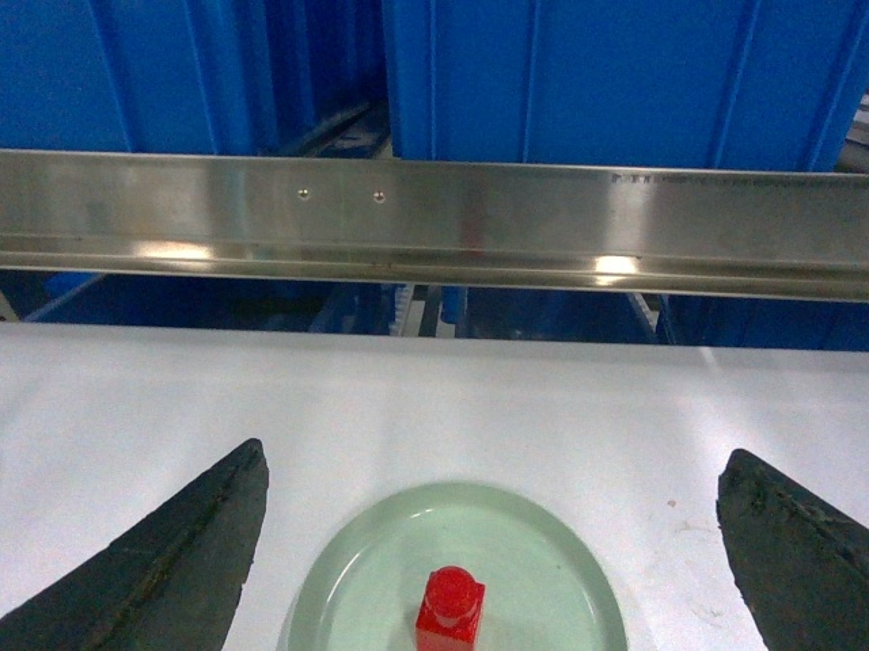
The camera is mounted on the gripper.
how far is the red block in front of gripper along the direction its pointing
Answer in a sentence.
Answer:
Only counting the approach direction, the red block is forward of the fingertip plane by 8.1 centimetres.
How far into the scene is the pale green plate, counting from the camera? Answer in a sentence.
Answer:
The camera is separated from the pale green plate by 31.5 centimetres.
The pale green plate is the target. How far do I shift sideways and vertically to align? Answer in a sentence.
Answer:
To point right at the pale green plate, I need to shift 4.9 centimetres right and 22.1 centimetres down.
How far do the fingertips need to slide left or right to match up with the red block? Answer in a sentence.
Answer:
With respect to the gripper tips, the lateral displacement of the red block is 0.9 centimetres left.
